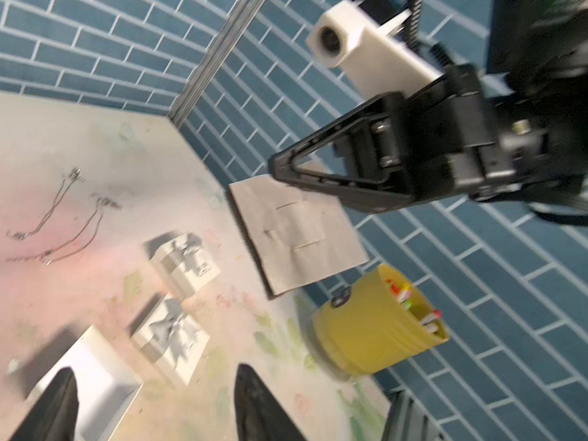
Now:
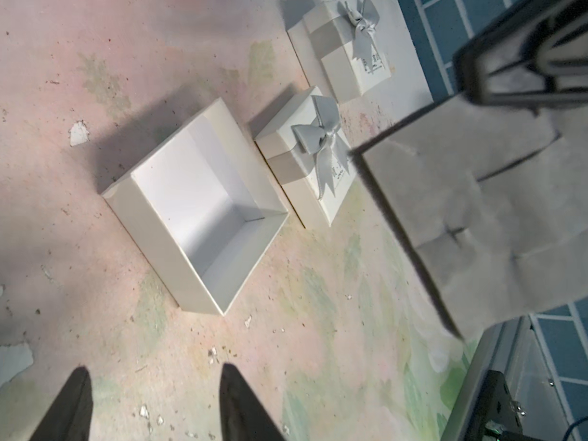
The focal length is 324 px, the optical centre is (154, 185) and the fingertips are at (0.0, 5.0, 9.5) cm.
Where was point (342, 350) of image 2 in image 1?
out of view
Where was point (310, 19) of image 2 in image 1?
[158, 253]
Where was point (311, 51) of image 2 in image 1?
[165, 270]
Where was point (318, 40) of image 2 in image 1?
[166, 264]
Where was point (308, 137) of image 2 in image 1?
[160, 329]
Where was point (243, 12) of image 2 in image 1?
[118, 259]
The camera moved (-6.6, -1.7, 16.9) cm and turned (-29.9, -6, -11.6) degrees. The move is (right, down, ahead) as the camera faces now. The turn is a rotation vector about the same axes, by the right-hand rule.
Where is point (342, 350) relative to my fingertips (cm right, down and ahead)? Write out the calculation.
Match in image 1: out of view, so can't triangulate
Depth by eye ≈ 22.9 cm
Right of the camera ≈ 13.3 cm
Down from the camera ≈ 10.9 cm
Offset = (right, down, depth) - fingertips = (13.3, 10.9, 22.9) - (0.0, 5.0, 9.5) = (13.3, 5.9, 13.4) cm
If I closed now, would that point be between the fingertips? no
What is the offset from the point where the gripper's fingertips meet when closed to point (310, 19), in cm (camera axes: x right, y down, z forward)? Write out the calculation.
Match in image 1: (158, 253)
Lens distortion: small
With the camera's turn undone = (158, 253) rotated by (29.9, 6, 11.6) degrees = (197, 83)
Parallax in x = 197 - 310 = -113 px
Pixels from centre = 197 - 154 = 43 px
Depth = (focal length * move right - pixels from centre * move ahead) / parallax = (324 * (-6.6) - 43 * 16.9) / (-113) = (-2138.4 - 726.7) / (-113) = -2865.1 / (-113) = 25.4 cm
Right of the camera ≈ 12.3 cm
Down from the camera ≈ -12.3 cm
Offset = (right, down, depth) - fingertips = (12.3, -12.3, 25.4) - (0.0, 5.0, 9.5) = (12.3, -17.3, 15.9) cm
If I closed now, would that point be between the fingertips? no
